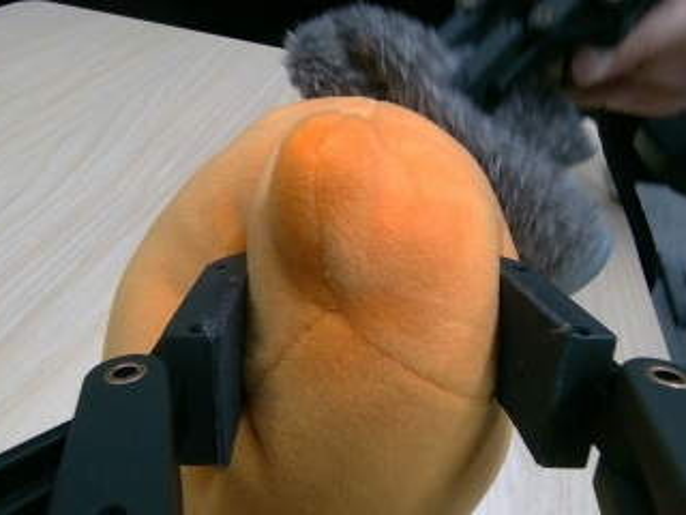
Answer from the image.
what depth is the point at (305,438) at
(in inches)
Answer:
3.0 in
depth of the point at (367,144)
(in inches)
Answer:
3.0 in
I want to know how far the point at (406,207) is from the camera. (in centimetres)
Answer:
7.6 cm
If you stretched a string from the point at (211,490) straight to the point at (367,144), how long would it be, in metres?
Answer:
0.065 m
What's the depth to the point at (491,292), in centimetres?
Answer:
8.1 cm
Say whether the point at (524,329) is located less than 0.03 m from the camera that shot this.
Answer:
No
